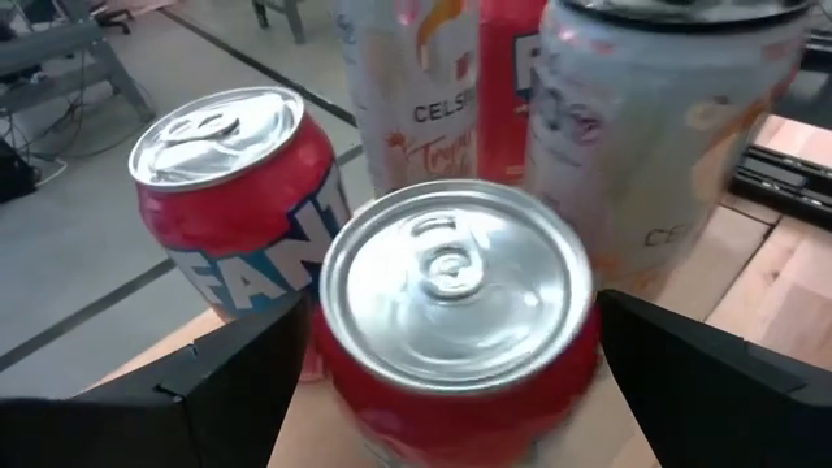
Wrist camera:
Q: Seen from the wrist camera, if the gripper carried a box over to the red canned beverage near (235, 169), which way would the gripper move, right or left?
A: Left.
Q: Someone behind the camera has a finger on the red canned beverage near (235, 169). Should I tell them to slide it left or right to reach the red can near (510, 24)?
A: Right.
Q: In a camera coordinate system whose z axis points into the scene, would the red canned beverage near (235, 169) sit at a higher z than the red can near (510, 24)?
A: No.
